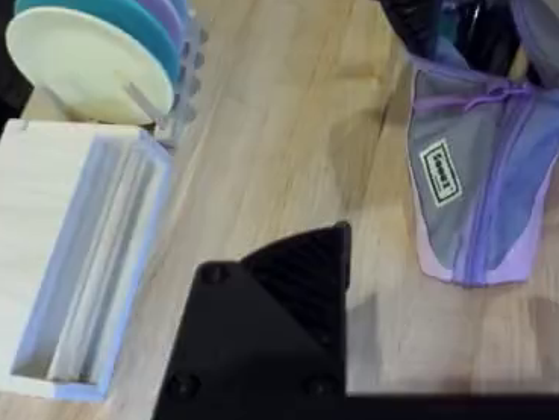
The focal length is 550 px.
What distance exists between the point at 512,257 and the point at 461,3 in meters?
0.18

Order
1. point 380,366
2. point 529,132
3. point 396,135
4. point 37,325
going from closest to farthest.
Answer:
point 529,132 → point 380,366 → point 37,325 → point 396,135

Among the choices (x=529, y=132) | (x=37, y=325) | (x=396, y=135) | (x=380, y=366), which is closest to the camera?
(x=529, y=132)

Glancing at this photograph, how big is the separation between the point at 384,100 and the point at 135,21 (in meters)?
0.18

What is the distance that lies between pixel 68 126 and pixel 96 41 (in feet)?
0.23

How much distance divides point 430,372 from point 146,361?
0.19 meters

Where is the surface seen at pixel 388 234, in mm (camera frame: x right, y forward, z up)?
(76, 379, -17)

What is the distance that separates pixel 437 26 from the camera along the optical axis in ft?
1.06

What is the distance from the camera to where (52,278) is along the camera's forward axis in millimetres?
383

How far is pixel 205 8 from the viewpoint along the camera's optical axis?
50.3cm

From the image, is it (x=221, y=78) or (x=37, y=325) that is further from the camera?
(x=221, y=78)

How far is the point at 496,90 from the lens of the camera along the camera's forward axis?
30.4cm

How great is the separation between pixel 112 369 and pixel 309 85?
0.25 m

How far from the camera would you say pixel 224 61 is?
0.47 meters

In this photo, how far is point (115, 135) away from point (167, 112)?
4.5 cm

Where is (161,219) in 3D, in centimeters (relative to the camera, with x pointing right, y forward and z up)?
(-8.8, 43.5, -0.7)

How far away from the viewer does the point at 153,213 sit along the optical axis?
43.2 cm

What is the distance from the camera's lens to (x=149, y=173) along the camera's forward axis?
43.5 centimetres

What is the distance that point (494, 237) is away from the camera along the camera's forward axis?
11.98 inches

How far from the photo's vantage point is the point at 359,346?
358 mm

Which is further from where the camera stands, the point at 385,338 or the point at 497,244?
the point at 385,338

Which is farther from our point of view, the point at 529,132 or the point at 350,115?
the point at 350,115

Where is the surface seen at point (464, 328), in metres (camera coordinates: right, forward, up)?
(0.118, 0.343, -0.076)
